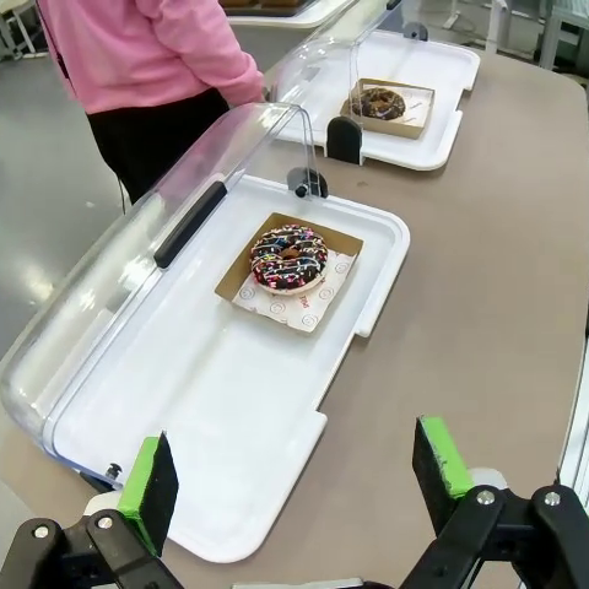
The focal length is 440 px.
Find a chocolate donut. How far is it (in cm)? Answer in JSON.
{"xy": [290, 254], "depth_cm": 52.1}
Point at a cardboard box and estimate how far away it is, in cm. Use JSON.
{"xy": [405, 128], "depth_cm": 65.3}
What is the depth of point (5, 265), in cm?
197.6
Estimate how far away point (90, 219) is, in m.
2.070
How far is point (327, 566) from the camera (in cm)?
36.7
